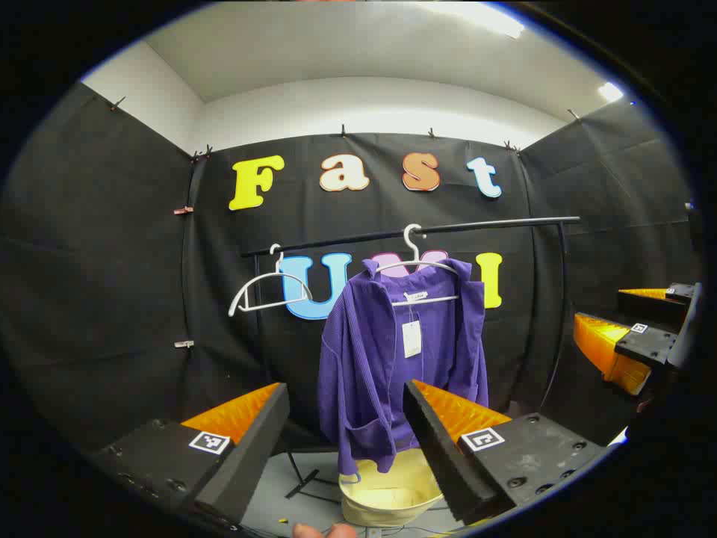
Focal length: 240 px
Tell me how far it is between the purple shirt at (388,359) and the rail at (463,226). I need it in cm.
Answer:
35.7 centimetres
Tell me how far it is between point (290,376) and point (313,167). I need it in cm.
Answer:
112.5 centimetres
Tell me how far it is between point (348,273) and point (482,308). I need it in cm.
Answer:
61.9 centimetres
